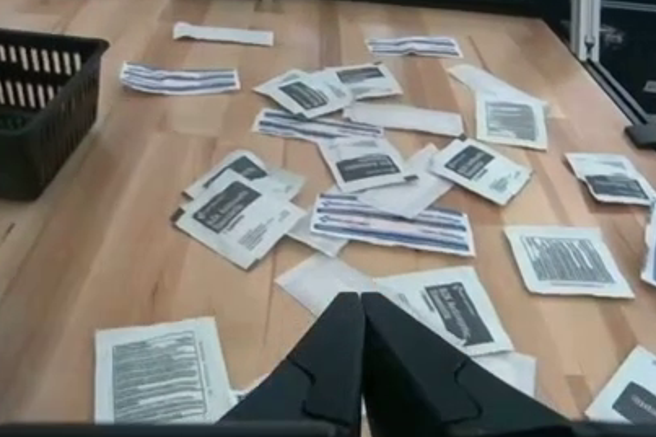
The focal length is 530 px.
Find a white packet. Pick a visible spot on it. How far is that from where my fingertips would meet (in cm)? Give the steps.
Where the fingertips would meet: pixel (363, 320), depth ~ 11.0 cm
White packet: pixel (160, 372), depth ~ 21.3 cm
Forward = object depth - fingertip depth = 21.3 - 11.0 = 10.3 cm
Right of the fingertips ~ -7.3 cm
Down from the fingertips ~ 3.9 cm
Total distance = sqrt(forward**2 + right**2 + down**2) = sqrt(10.3**2 + (-7.3)**2 + 3.9**2) = 13.2 cm
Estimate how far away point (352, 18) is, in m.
0.535
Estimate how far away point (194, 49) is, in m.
0.452
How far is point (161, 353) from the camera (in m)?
0.220
